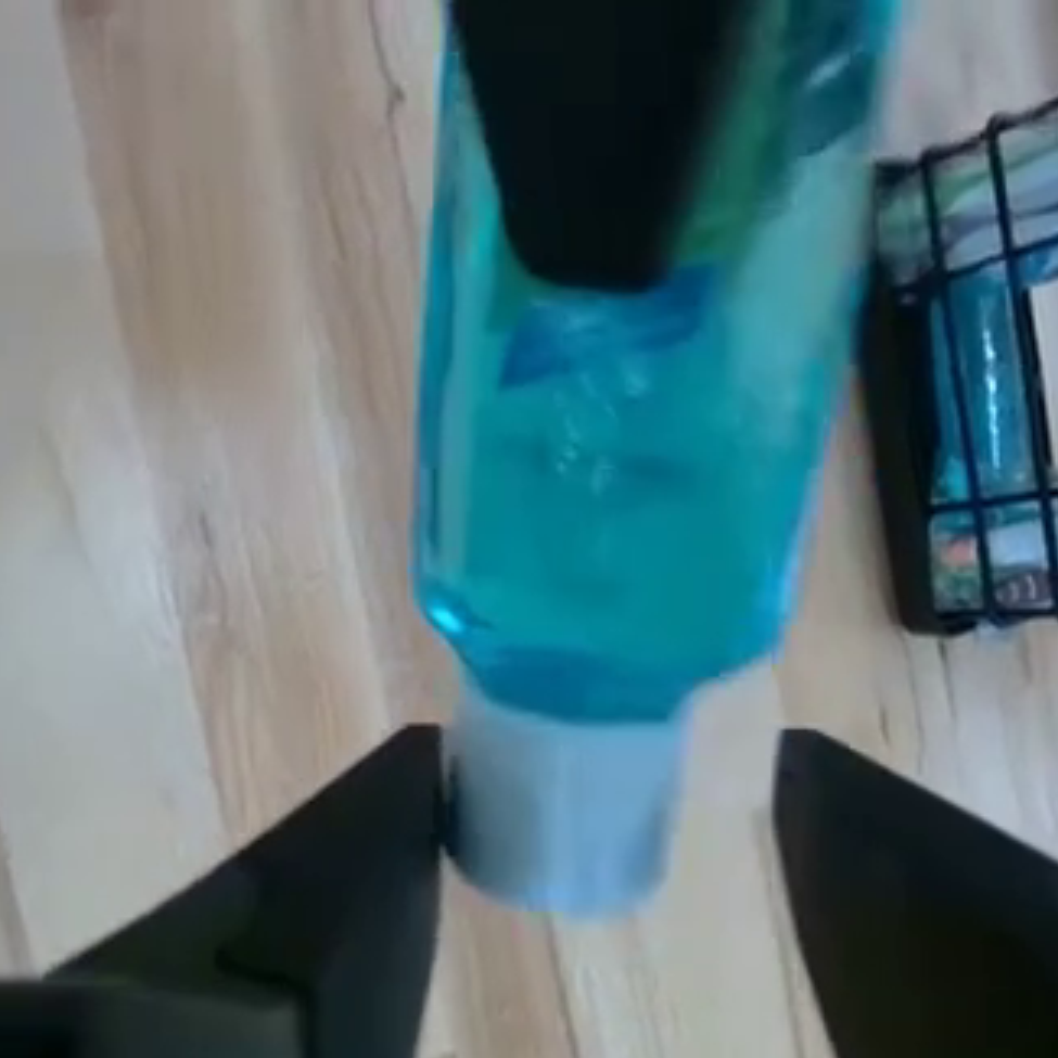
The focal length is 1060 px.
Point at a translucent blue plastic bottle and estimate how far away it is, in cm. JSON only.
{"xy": [623, 411], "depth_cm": 8.3}
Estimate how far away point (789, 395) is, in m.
0.08
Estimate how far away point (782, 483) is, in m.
0.09
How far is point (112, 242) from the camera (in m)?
0.23
